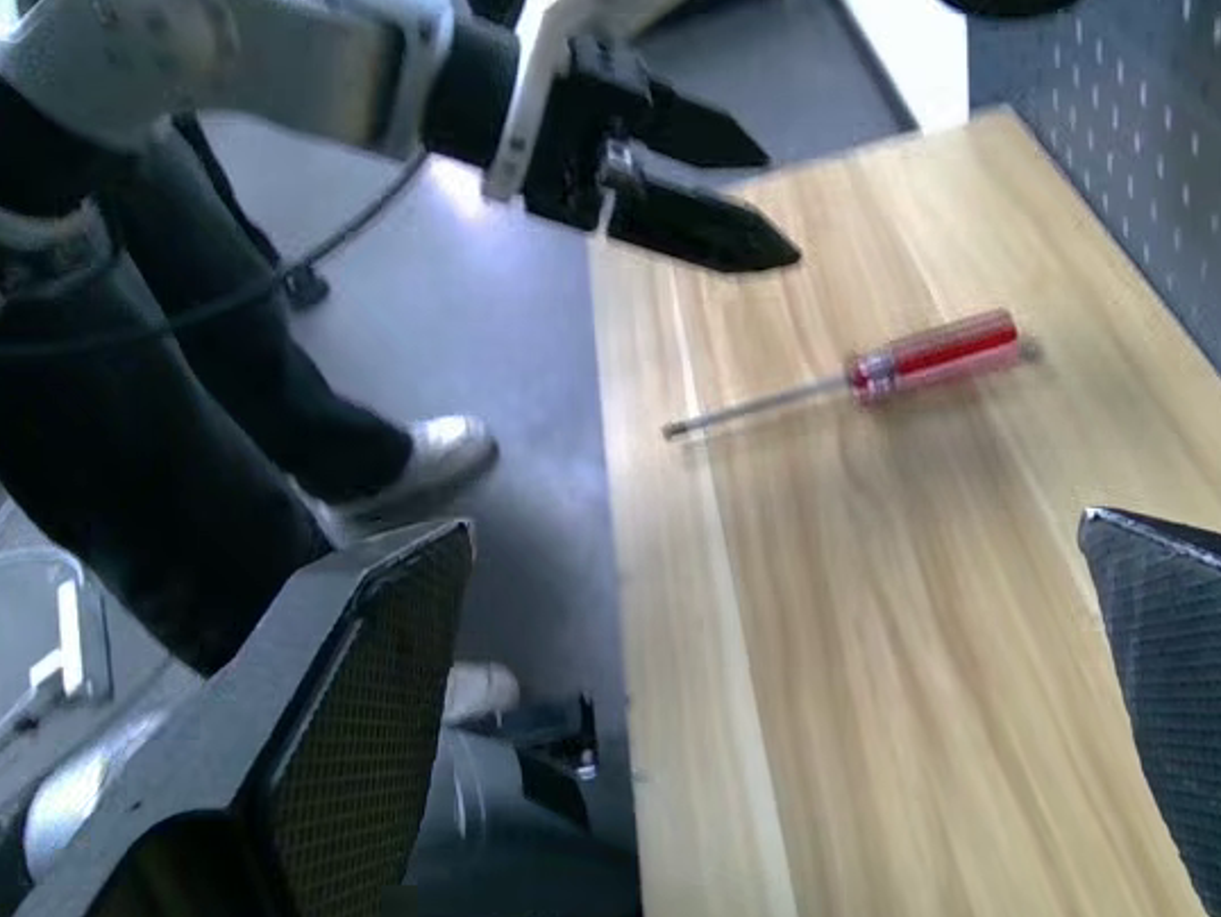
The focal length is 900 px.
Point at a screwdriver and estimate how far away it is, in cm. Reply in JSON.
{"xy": [977, 343], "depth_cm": 44.3}
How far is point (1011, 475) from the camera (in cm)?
39.8
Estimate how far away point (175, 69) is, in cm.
27.6
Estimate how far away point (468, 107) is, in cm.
30.9
